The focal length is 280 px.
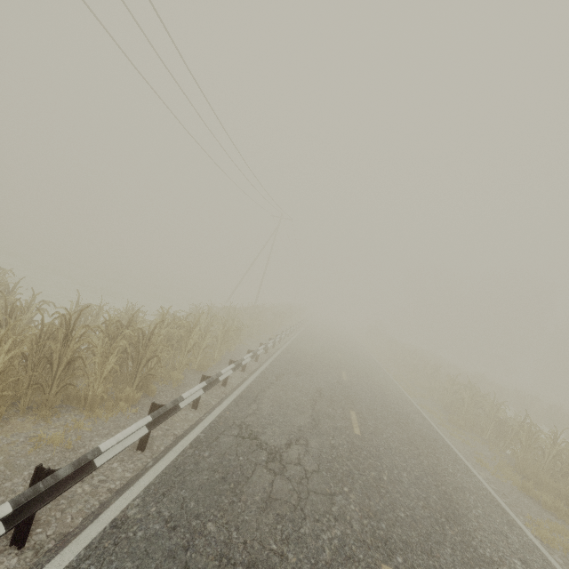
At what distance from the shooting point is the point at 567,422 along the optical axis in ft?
69.8

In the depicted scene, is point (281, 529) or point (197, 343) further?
point (197, 343)

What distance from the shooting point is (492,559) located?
4.81 m

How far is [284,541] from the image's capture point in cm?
383

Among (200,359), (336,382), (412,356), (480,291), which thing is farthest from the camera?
(480,291)

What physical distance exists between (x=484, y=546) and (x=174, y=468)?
5.62m

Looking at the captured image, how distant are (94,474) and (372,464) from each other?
557cm

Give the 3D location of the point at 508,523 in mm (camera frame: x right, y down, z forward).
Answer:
(4841, 5169, 6160)

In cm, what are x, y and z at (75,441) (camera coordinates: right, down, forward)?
(-353, 264, 479)

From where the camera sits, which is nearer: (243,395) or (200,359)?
(243,395)

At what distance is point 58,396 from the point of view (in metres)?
5.25

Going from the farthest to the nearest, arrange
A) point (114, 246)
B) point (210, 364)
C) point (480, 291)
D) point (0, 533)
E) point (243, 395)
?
point (114, 246)
point (480, 291)
point (210, 364)
point (243, 395)
point (0, 533)

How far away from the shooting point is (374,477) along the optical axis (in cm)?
605

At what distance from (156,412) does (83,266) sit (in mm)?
31961

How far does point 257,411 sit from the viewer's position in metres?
7.58

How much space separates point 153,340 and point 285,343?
12918 mm

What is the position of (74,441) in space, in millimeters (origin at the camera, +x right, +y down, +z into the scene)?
(-3537, 2639, 4785)

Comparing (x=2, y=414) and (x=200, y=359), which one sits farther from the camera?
(x=200, y=359)

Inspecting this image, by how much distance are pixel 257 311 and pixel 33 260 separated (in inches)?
790
